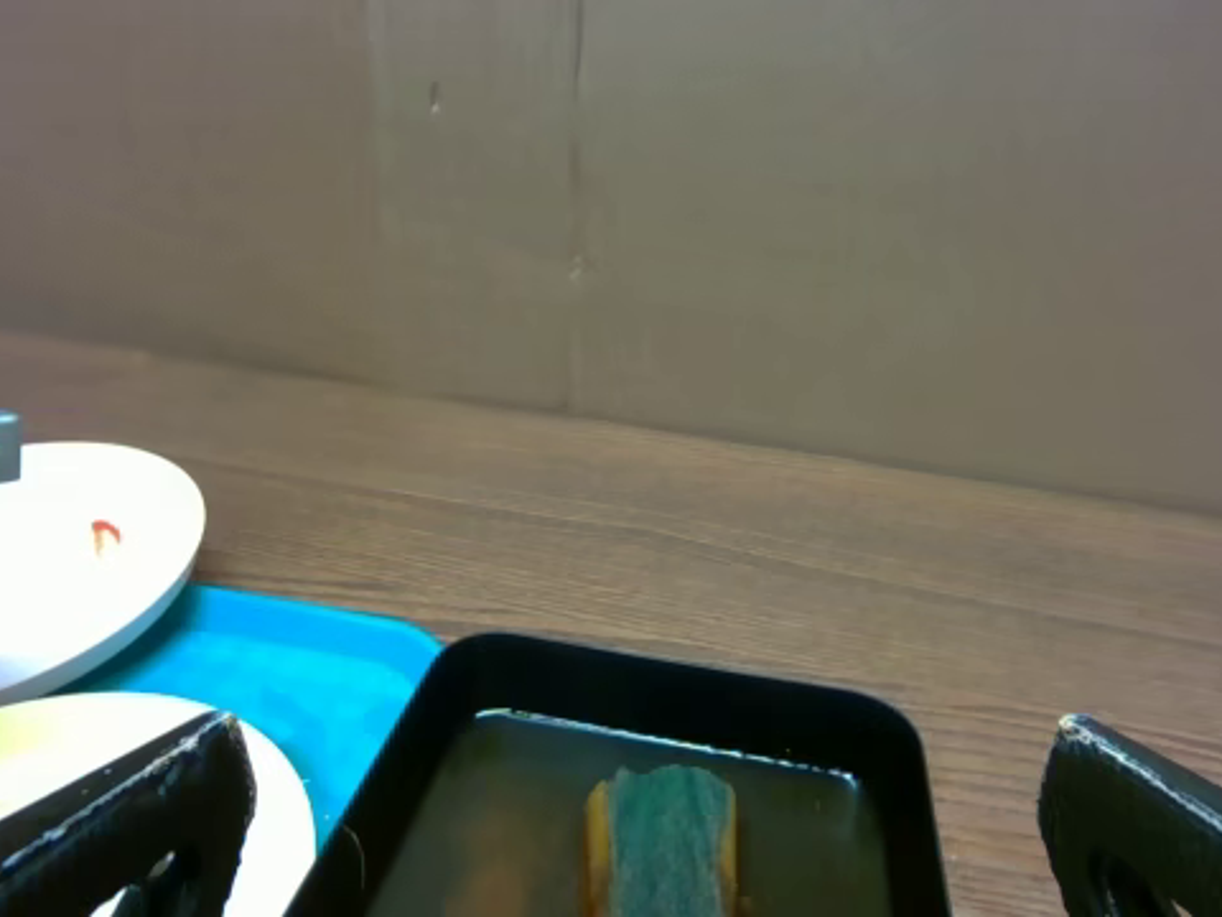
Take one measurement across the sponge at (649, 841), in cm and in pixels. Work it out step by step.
True span ~ 4.9 cm
Edge pixels: (586, 841), (737, 841)
Apparent span = 737 - 586 = 151 px
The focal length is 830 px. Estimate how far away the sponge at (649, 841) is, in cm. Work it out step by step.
Distance = focal length * true span / apparent span = 830 * 4.9 / 151 = 26.9 cm
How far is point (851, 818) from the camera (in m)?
0.311
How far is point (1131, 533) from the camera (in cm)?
54.8
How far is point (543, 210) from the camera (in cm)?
58.9
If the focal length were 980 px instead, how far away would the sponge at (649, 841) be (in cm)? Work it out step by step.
Distance = focal length * true span / apparent span = 980 * 4.9 / 151 = 31.8 cm
